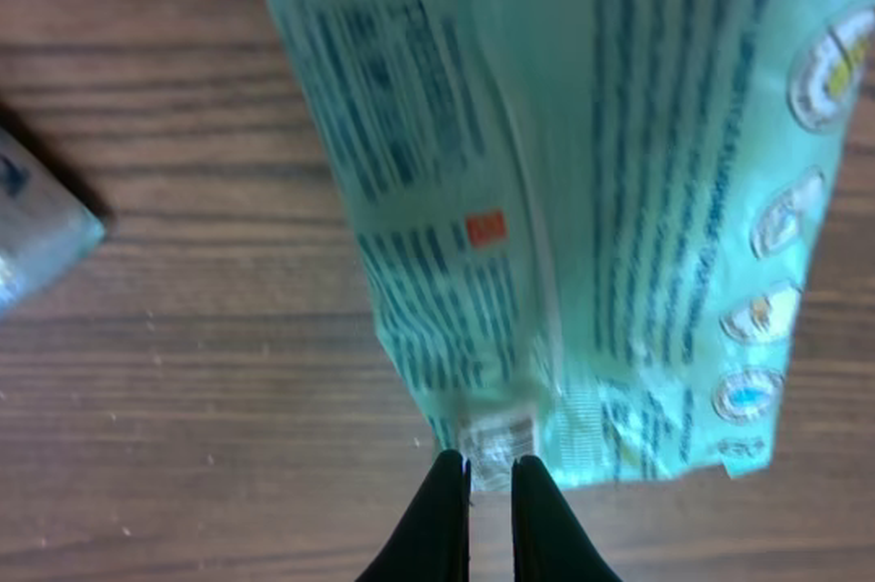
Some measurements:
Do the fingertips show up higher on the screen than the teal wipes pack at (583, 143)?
No.
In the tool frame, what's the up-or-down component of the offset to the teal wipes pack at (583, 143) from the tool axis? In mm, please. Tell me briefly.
Moving 61 millimetres up aligns it.
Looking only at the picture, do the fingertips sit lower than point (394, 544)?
No.
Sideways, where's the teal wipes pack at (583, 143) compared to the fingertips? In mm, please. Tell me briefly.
It's 10 millimetres right.
